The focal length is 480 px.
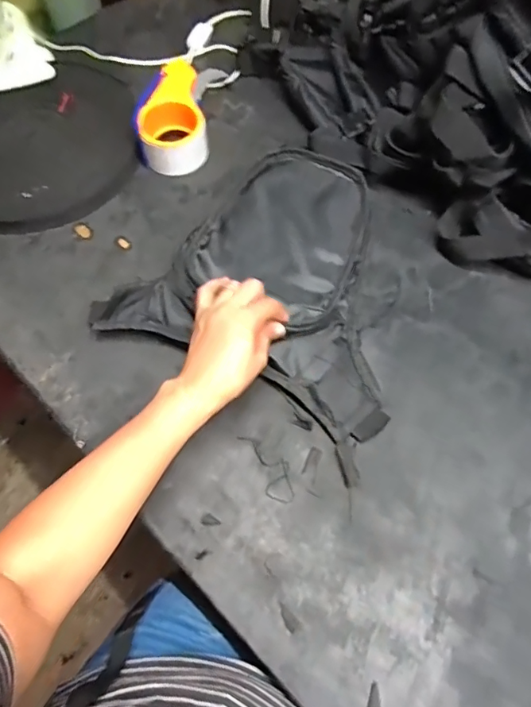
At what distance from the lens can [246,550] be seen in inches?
16.02

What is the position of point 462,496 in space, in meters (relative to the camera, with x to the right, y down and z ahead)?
(0.173, 0.125, 0.422)

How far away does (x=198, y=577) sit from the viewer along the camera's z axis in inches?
15.66

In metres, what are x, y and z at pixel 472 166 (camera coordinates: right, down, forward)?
(0.213, -0.193, 0.495)

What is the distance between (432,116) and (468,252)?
0.146 metres

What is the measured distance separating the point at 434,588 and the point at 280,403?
20.2cm

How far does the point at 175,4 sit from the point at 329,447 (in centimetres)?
77.8

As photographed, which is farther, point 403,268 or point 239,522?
point 403,268

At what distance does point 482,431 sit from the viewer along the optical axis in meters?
0.453

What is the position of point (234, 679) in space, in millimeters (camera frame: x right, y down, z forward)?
(-24, 257, 378)

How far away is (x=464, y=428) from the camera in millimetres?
455

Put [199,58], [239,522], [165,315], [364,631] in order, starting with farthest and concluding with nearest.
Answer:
1. [199,58]
2. [165,315]
3. [239,522]
4. [364,631]

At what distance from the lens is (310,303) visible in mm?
496

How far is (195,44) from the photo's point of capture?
735 millimetres

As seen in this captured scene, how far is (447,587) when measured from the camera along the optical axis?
38.8 centimetres

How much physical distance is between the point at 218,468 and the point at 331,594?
0.466ft

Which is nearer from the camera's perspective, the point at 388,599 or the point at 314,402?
the point at 388,599

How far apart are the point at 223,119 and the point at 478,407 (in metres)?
0.513

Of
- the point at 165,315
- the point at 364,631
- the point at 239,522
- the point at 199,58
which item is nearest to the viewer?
the point at 364,631

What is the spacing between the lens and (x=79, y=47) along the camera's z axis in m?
0.763

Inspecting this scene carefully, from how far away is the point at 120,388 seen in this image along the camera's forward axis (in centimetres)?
48.7

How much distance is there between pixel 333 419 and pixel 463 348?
0.161 m
